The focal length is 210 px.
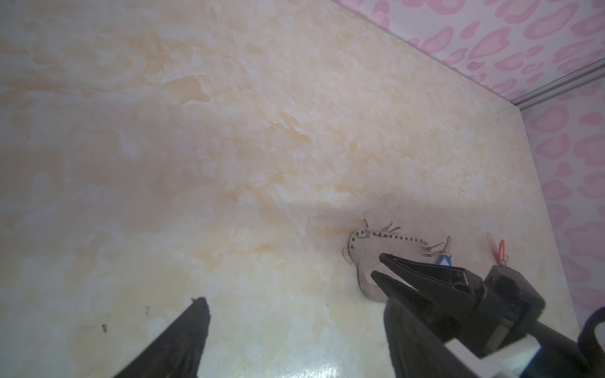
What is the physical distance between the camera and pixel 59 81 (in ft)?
0.571

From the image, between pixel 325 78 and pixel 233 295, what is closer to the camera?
pixel 233 295

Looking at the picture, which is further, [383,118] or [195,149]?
[383,118]

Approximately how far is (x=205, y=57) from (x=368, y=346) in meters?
0.356

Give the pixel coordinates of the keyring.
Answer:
[393, 245]

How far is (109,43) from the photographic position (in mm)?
196

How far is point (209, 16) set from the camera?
247mm

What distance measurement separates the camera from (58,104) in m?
0.170

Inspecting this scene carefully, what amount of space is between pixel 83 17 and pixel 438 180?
19.53 inches

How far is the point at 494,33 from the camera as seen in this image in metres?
0.444

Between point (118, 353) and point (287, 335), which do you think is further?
point (287, 335)

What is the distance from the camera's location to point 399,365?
0.082m

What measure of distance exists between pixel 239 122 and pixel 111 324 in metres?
0.195

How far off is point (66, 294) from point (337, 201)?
0.829ft

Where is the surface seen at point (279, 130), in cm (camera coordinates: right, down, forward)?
(-1.7, -6.5, 25.3)

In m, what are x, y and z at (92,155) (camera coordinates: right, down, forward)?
(-0.164, -0.026, 0.173)

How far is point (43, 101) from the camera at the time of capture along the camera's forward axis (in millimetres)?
167

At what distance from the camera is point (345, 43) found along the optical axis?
1.121ft
